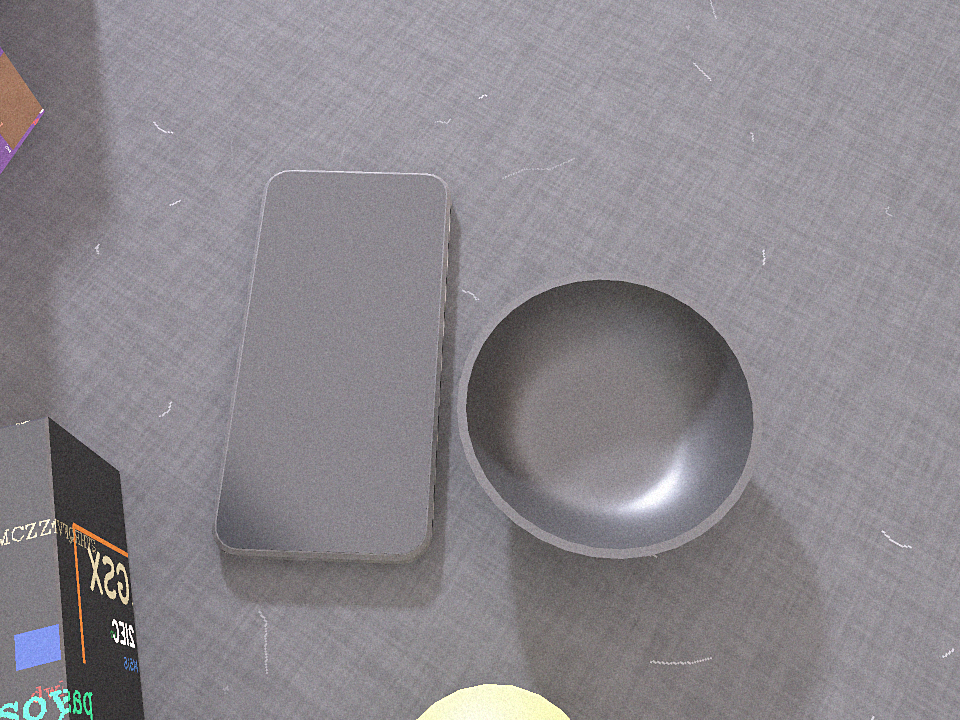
From the lens, the phone located at (338, 371) is about 33.3 cm away.
Of the bowl located at (609, 415) and the point at (11, 534), the one with the larger depth is the bowl located at (609, 415).
The point at (107, 22) sits 41.1 cm from the camera.
